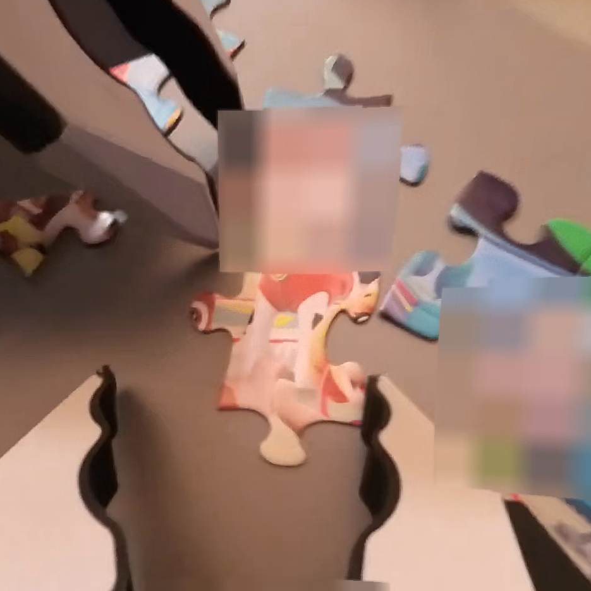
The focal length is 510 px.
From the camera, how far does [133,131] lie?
0.129 m

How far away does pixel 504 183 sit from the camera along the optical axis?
0.186 meters

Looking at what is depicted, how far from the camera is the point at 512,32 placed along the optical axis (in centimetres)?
21.3

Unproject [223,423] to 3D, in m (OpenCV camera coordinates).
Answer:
(-0.023, 0.040, 0.150)

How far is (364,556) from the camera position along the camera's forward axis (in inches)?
2.85

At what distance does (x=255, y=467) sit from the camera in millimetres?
144

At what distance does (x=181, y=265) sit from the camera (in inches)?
6.81

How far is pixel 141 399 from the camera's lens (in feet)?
0.501

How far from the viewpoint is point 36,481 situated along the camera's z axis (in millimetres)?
82

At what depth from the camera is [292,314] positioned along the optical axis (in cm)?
16.6
